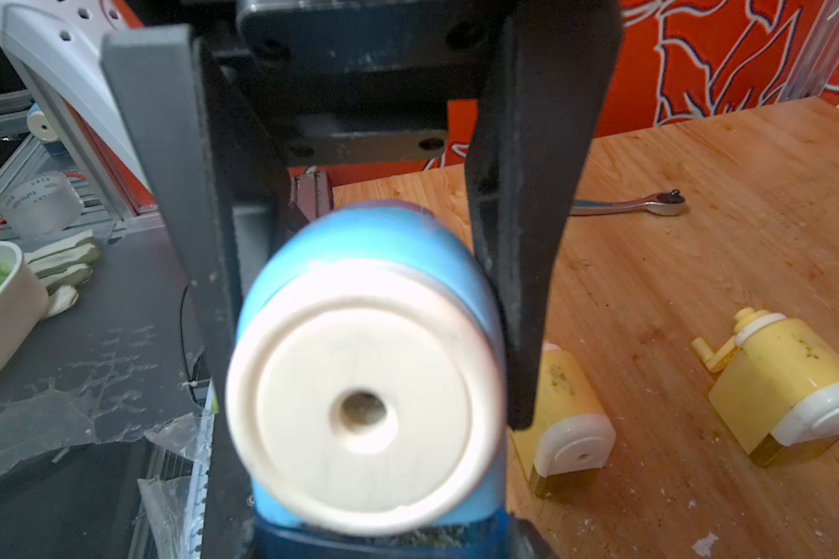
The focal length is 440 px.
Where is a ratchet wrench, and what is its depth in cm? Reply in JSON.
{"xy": [662, 202], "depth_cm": 51.5}
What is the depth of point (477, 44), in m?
0.088
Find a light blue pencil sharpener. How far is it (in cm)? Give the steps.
Pixel: (366, 374)
Edges: (230, 432), (504, 428)
Span in the image = sqrt((504 - 230)^2 + (432 - 428)^2) = 274 px
Physical span ≈ 4.6 cm
Depth = focal length * physical span / span in the image = 440 * 4.6 / 274 = 7.4 cm
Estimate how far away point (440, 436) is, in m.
0.073
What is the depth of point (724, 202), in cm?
52.3
